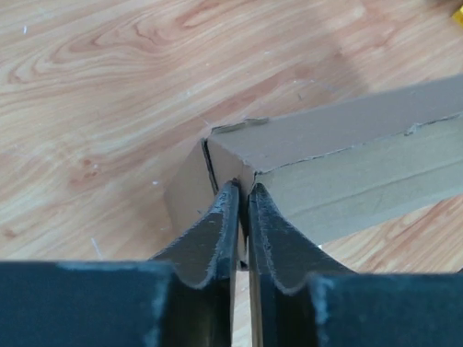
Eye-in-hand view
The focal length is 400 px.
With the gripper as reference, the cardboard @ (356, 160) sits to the right.
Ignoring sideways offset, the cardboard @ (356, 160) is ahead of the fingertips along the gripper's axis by 41 mm.
